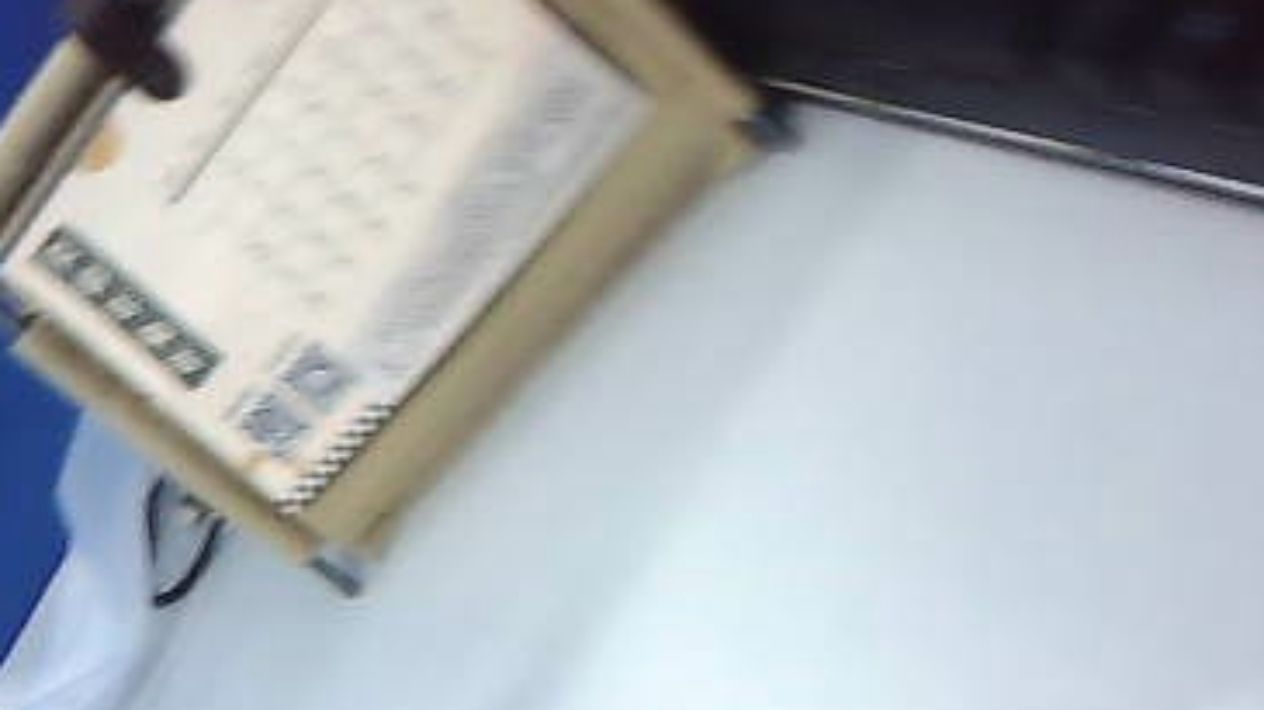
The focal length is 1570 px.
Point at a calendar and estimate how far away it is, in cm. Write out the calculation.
Position in the image: (271, 240)
Edges: (174, 50), (481, 309)
Size in the image = √((481 − 174)² + (309 − 50)²) = 402 px
Physical size ≈ 10.7 cm
Depth = focal length × physical size / size in the image = 1570 × 10.7 / 402 = 41.8 cm
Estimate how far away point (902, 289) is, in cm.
34.9
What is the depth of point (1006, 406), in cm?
31.1
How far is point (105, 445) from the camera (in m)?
0.61
